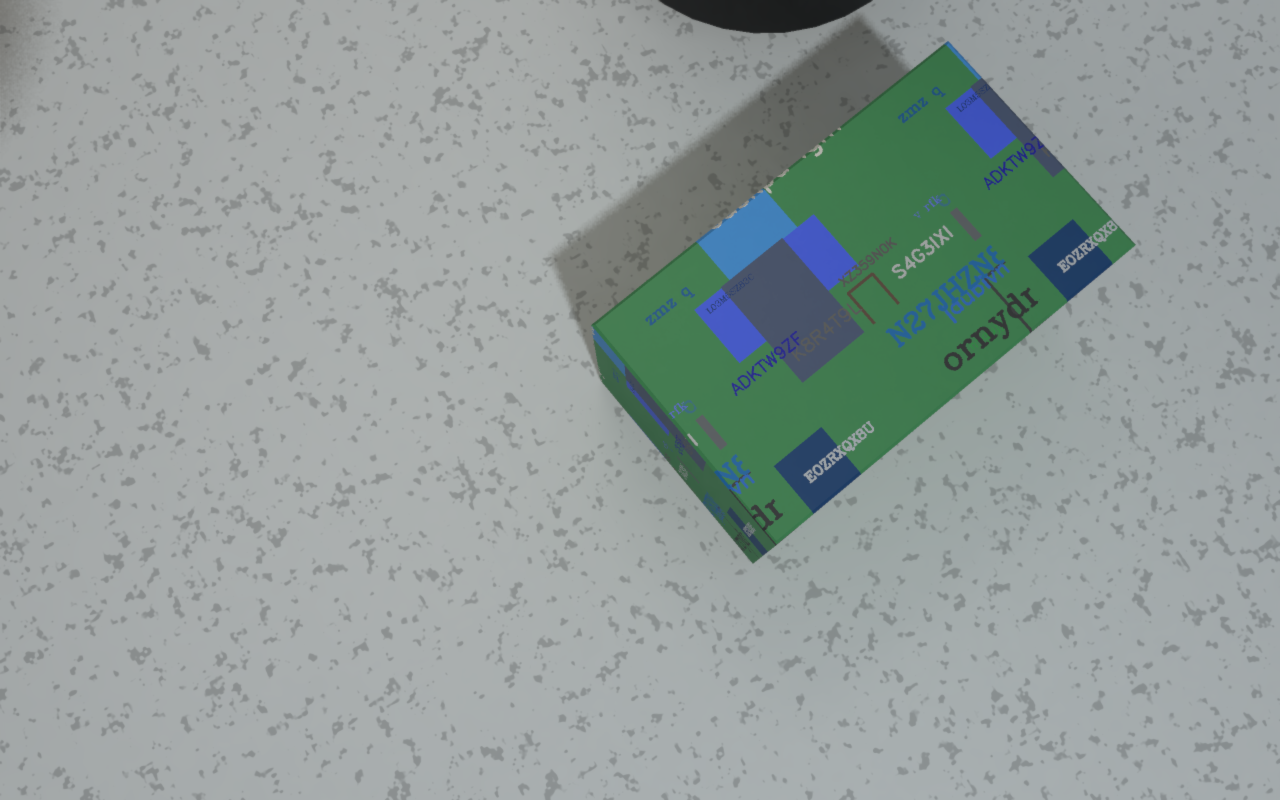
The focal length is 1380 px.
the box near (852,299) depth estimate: 33.9 centimeters
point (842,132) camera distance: 34.7 centimeters
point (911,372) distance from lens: 33.6 centimeters
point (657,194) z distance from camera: 42.0 centimeters
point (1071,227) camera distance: 34.2 centimeters
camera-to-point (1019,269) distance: 34.1 centimeters
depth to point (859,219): 34.3 centimeters
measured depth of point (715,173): 42.1 centimeters
